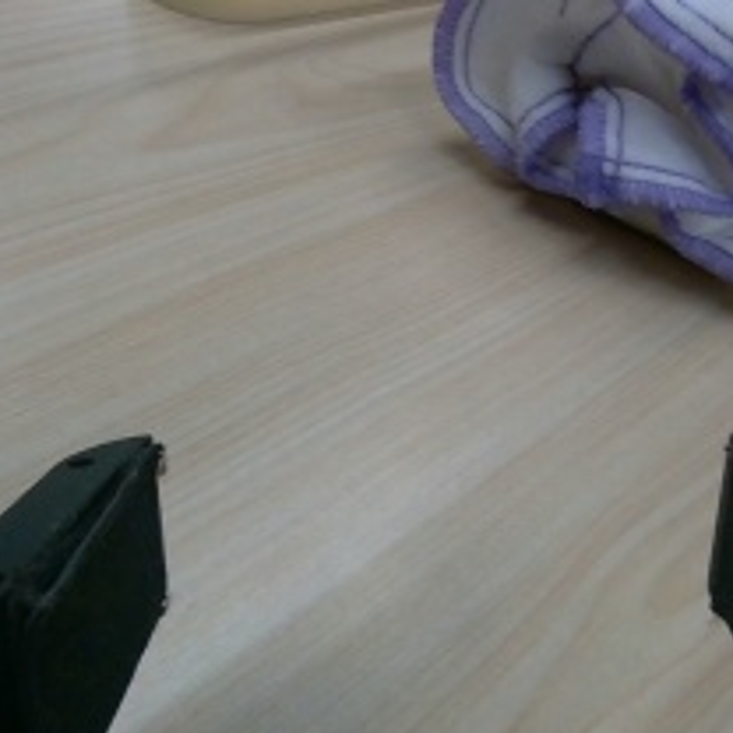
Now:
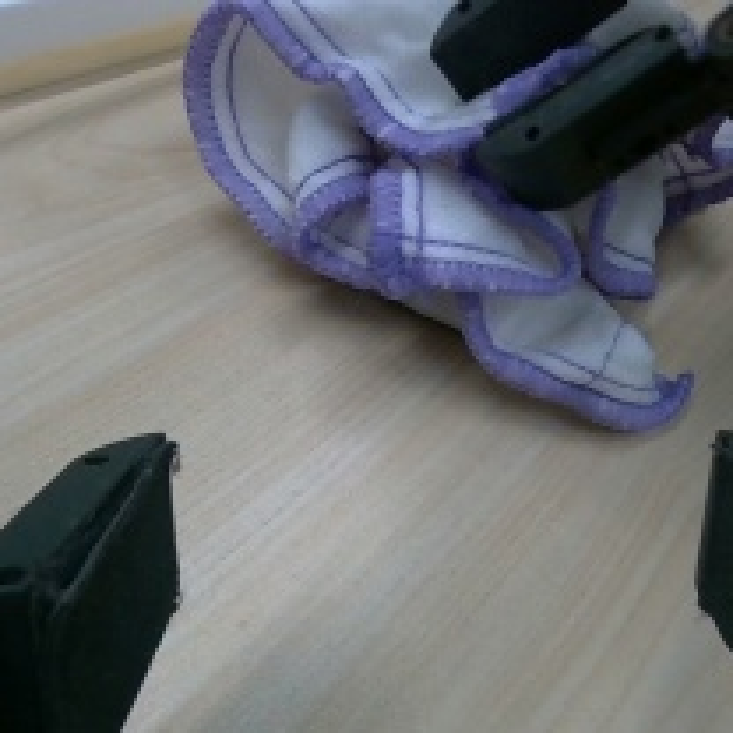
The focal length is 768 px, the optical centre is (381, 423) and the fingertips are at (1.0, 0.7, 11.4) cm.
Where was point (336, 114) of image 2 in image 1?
[551, 54]
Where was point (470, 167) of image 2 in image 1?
[691, 89]
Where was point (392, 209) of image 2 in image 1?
[598, 135]
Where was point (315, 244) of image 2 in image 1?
[535, 167]
